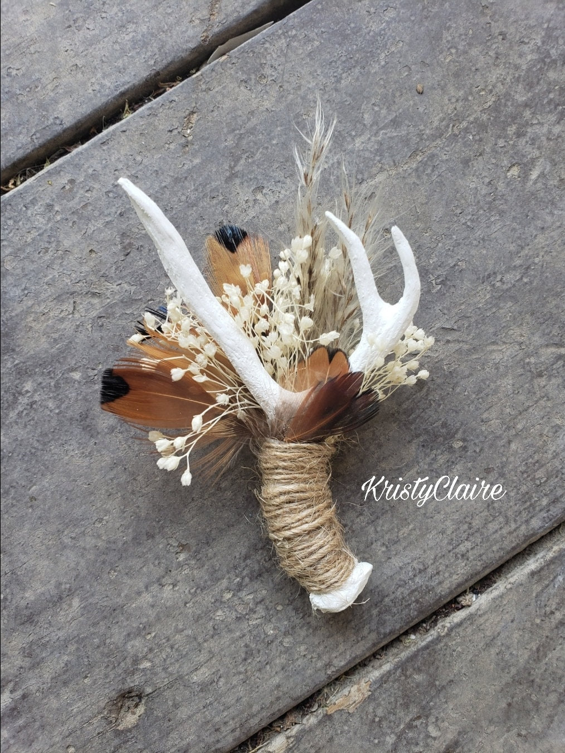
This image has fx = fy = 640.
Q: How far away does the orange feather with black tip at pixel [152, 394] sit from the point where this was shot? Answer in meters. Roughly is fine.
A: The orange feather with black tip at pixel [152, 394] sits 0.16 meters from the camera.
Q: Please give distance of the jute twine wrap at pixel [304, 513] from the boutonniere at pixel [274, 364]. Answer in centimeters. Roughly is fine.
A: The actual distance between the jute twine wrap at pixel [304, 513] and the boutonniere at pixel [274, 364] is close to 4 centimeters.
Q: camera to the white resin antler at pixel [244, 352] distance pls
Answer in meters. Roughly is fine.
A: Seen from the camera, the white resin antler at pixel [244, 352] lies at a depth of 0.15 meters.
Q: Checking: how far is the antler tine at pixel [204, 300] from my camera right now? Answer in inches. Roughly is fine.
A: Relative to the camera, the antler tine at pixel [204, 300] sits at a depth of 6 inches.
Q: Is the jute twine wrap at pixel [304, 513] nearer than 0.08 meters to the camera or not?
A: no
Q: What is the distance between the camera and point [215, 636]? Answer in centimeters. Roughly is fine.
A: In this image, the depth of point [215, 636] is roughly 18 centimeters.
